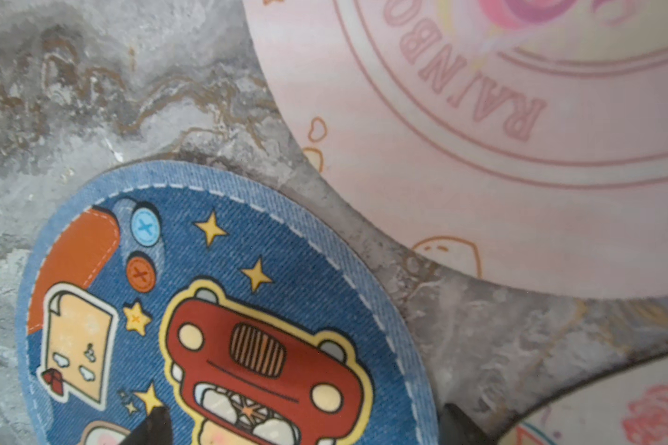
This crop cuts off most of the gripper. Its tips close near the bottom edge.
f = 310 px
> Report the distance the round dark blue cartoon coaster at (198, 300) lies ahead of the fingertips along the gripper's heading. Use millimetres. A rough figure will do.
It's 30 millimetres.
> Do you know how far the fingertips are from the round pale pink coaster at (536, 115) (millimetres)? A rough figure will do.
Around 99 millimetres, I'd say.
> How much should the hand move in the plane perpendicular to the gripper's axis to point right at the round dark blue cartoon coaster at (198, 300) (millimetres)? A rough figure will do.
Roughly 41 millimetres left and 21 millimetres up.
